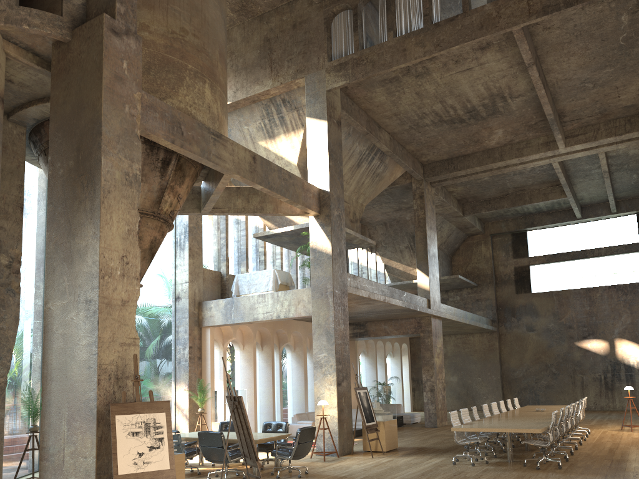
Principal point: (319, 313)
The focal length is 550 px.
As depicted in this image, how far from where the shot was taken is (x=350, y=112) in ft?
49.0

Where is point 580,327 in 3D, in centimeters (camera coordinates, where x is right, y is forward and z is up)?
(1206, 2533, -62)

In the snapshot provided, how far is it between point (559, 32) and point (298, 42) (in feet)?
20.4

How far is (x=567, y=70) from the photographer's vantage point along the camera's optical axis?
45.8 feet

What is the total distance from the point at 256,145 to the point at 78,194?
31.2 ft

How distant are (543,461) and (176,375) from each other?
9503mm

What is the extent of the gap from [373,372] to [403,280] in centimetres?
534

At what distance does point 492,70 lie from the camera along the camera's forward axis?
13.9 m

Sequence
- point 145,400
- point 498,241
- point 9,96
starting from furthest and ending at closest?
point 145,400 → point 498,241 → point 9,96

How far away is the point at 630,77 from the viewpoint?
14.4 m

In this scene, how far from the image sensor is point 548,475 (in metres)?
9.31

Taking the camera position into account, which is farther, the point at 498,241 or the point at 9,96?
the point at 498,241

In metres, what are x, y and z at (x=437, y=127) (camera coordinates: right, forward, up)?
(3.63, 16.91, 5.74)

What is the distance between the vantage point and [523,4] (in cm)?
1116

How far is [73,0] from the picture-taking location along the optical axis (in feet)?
24.3

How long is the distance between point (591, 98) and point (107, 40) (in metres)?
13.6

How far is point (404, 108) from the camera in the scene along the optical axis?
51.4ft

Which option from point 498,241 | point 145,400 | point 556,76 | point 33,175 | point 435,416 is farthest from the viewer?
point 145,400

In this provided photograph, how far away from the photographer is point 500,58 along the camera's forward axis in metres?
13.3

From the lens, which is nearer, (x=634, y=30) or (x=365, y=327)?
(x=634, y=30)

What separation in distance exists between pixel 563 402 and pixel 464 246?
8.95 metres

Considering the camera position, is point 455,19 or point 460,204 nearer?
point 455,19

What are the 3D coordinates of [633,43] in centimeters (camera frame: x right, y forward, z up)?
(738, 1288, 635)
